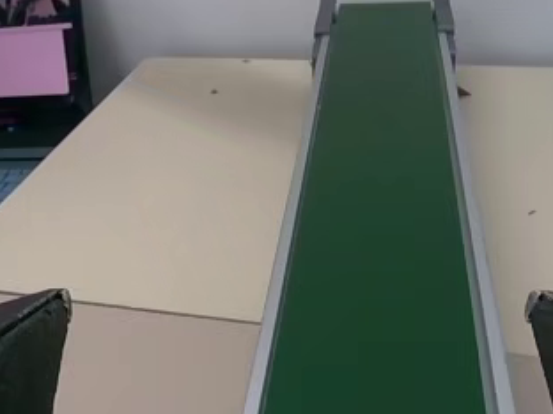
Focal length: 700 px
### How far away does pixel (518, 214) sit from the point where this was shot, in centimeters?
Around 46.5 cm

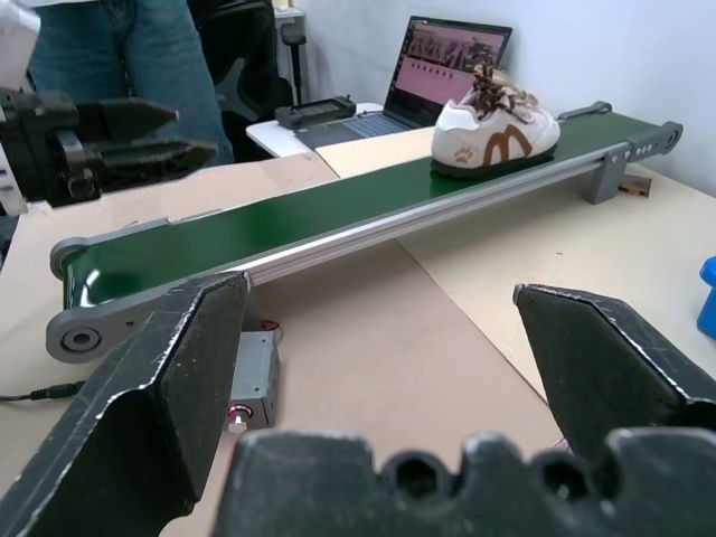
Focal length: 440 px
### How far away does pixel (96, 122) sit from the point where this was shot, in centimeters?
Around 30.6 cm

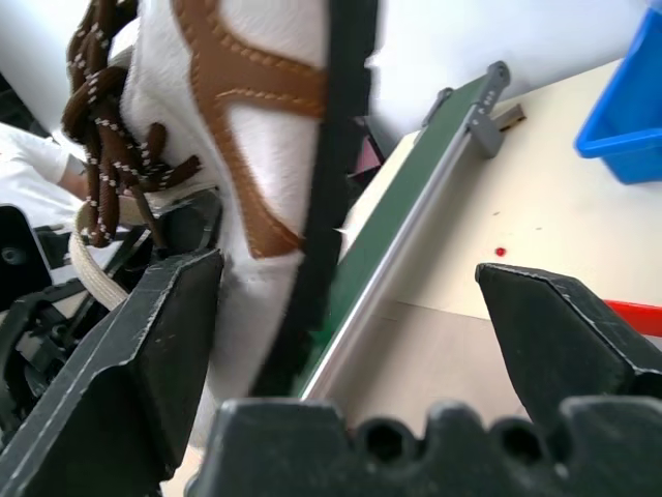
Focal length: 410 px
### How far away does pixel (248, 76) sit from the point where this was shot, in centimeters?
Around 8.4 cm

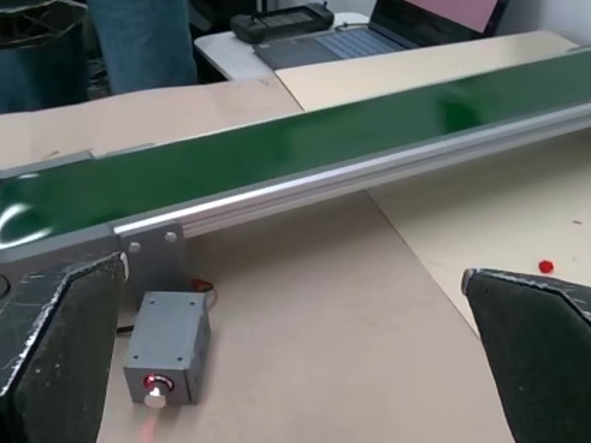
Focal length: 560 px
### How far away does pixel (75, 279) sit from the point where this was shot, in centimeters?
Around 7.9 cm

